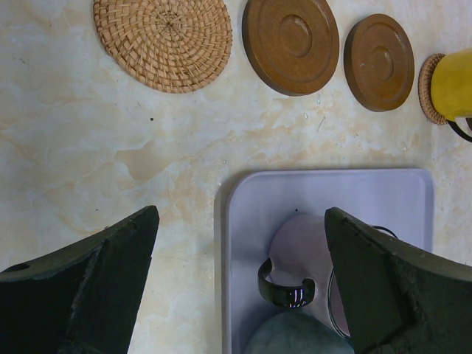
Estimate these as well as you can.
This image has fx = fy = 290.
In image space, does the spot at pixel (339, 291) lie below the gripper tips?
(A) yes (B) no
(A) yes
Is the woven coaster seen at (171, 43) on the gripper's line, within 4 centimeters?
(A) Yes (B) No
(B) No
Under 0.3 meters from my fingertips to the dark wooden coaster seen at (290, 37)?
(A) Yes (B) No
(A) Yes
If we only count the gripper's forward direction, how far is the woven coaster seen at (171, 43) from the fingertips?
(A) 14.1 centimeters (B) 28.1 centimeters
(A) 14.1 centimeters
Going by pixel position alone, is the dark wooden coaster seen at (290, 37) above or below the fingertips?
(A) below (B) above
(B) above
